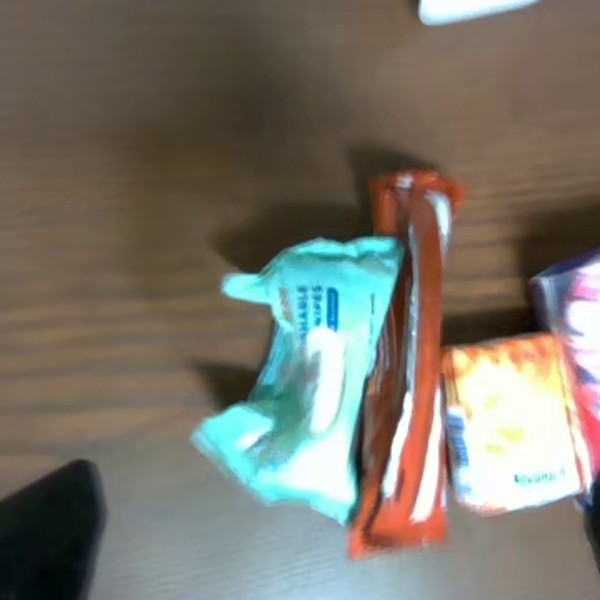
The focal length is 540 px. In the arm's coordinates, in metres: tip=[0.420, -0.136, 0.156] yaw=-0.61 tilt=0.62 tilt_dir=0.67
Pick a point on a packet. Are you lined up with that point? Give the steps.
Packet: at (279, 439)
Spot straight below the gripper: (273, 425)
Offset right in the image ≈ 0.002 m
Offset up in the image ≈ -0.006 m
Image right, in the arm's axes = (cos(yaw), sin(yaw)) = (cos(-0.61), sin(-0.61)) = (0.820, -0.573)
Image up, in the arm's axes = (-sin(yaw), cos(yaw)) = (0.573, 0.820)
Move = offset right * image right + offset up * image up = 0.002 * (0.820, -0.573) + (-0.006) * (0.573, 0.820) = (-0.002, -0.006) m
Goal = tip + move = (0.420, -0.136) + (-0.002, -0.006) = (0.418, -0.142) m
Length of the move = sqrt((-0.002)^2 + (-0.006)^2) = 0.006 m
Lined up (within 0.02 m)? 0.006 < 0.02, so yes
